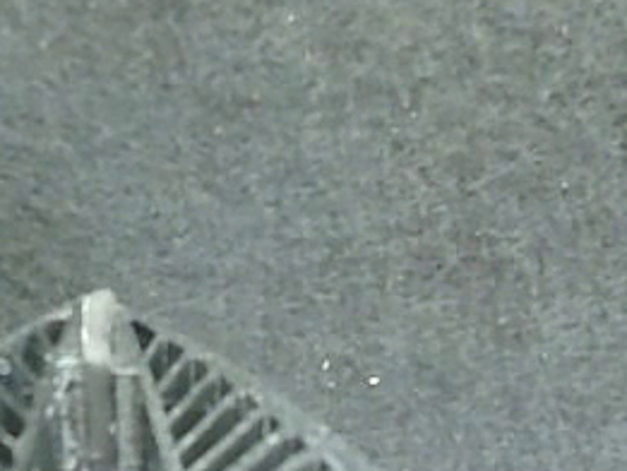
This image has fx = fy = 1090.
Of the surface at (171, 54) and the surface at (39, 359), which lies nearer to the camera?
The surface at (39, 359)

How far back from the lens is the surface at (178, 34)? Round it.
14 cm

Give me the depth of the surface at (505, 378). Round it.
16 cm

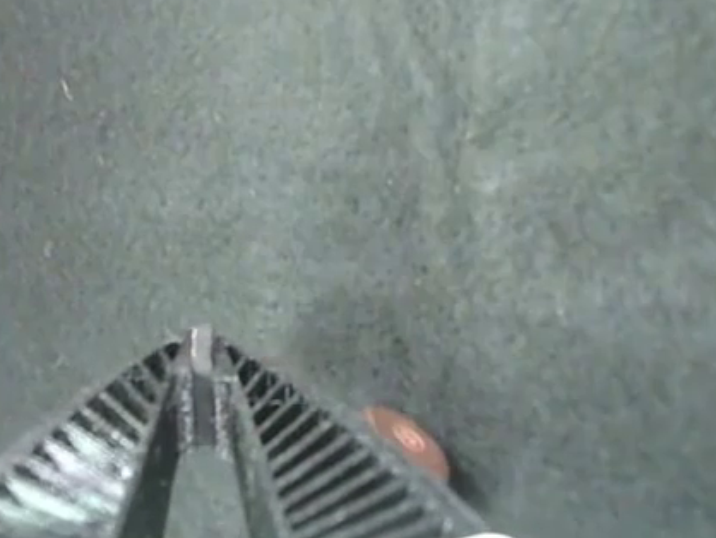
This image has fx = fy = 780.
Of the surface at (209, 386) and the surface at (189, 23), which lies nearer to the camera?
The surface at (209, 386)

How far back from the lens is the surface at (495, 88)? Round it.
17 cm

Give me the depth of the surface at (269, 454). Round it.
10 cm

